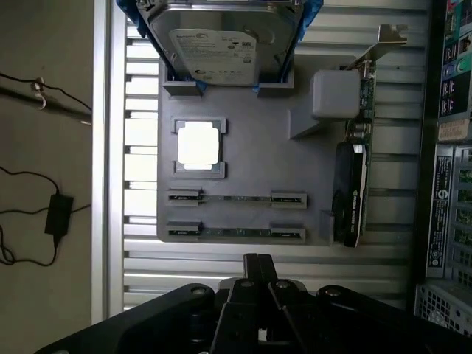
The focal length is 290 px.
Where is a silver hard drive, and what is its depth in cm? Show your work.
Position in the image: (222, 40)
Opposite edges: (154, 42), (295, 43)
Size in the image = √((295 - 154)² + (43 - 42)²) = 141 px
True size ≈ 10.3 cm
Depth = focal length × true size / size in the image = 290 × 10.3 / 141 = 21.2 cm
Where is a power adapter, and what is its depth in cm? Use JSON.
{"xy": [58, 214], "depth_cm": 117.3}
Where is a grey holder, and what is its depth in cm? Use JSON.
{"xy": [243, 166], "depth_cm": 31.5}
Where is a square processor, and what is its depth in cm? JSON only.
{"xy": [200, 144], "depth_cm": 30.2}
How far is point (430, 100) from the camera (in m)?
0.297
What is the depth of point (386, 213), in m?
0.324
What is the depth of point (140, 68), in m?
0.322
